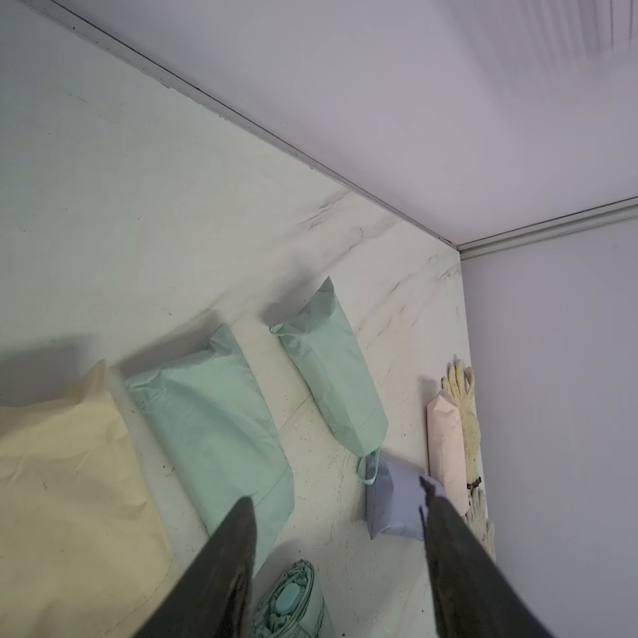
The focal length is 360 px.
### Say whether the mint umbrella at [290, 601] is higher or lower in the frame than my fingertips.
lower

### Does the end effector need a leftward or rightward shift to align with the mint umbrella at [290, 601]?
left

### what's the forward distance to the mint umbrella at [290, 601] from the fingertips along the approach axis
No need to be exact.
10 centimetres

